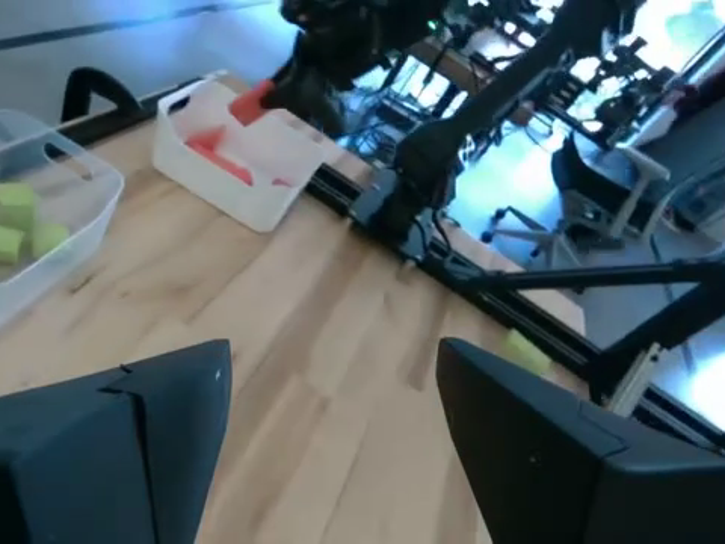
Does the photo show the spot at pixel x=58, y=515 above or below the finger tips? The spot at pixel x=58, y=515 appears below the finger tips in the photo.
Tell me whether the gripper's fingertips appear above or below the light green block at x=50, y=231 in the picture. In the picture, the gripper's fingertips are below the light green block at x=50, y=231.
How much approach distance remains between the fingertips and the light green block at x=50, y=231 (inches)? Approximately 14.2 inches.
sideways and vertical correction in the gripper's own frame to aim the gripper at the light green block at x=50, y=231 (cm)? Move the gripper 24.5 centimeters left and 6.4 centimeters down.
